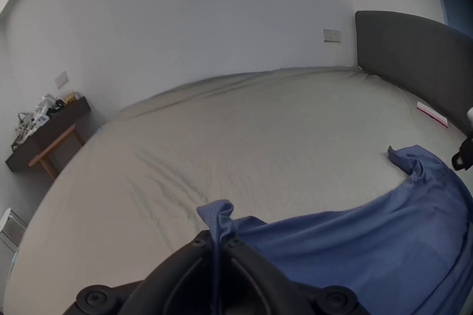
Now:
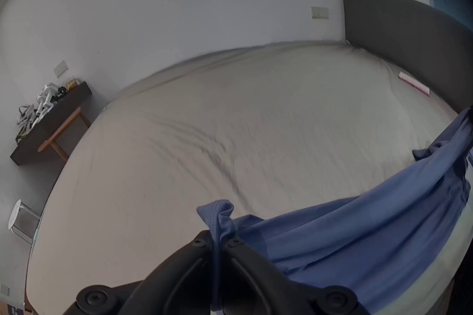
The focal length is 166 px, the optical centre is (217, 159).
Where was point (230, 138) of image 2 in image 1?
[228, 197]
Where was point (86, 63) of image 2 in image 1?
[86, 78]
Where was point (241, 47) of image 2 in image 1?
[249, 72]
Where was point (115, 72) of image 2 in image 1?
[115, 90]
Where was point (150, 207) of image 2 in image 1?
[120, 277]
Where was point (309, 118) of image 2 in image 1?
[331, 171]
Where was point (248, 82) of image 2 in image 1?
[255, 114]
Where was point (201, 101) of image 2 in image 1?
[197, 136]
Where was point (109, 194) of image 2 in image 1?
[81, 244]
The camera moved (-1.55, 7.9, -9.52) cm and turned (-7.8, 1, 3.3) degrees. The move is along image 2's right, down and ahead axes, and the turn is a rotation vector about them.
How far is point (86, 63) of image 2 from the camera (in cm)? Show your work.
In image 1: (86, 78)
Lens distortion: too large to triangulate
Depth ≈ 93.4 cm
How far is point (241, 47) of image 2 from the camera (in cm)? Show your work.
In image 1: (249, 72)
Lens distortion: too large to triangulate
Depth ≈ 104.2 cm
